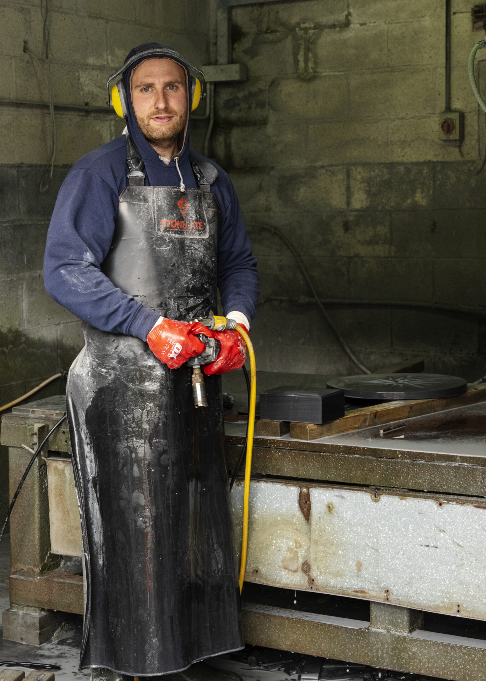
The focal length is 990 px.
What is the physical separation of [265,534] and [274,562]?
71mm

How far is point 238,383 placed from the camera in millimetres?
4059

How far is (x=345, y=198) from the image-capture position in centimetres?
472

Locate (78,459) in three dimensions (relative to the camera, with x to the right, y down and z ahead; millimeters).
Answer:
(-383, 278, 2317)

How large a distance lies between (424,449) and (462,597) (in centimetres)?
34

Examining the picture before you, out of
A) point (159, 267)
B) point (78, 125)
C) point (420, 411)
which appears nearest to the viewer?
point (159, 267)

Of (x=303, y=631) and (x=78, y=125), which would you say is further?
(x=78, y=125)

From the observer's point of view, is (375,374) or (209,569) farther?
(375,374)

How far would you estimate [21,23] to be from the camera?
3830mm

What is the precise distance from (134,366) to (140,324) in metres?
0.13

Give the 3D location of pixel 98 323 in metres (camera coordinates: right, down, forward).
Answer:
(-0.32, -0.04, 2.17)

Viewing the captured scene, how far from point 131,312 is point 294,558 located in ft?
2.46

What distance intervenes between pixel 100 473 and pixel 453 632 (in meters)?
1.07

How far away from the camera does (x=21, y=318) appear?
3.92 metres

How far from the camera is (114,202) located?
2222mm

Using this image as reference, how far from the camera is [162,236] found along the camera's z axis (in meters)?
2.23

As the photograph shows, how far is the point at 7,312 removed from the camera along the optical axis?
3860 mm

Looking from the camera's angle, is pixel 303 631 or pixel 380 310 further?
pixel 380 310

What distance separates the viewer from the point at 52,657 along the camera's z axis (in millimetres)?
2687

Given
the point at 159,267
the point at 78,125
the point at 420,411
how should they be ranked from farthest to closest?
the point at 78,125 > the point at 420,411 > the point at 159,267

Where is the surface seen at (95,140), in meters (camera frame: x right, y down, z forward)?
(-0.64, -0.87, 4.29)

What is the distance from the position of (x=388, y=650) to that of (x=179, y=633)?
0.51 m

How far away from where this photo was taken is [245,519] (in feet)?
8.00
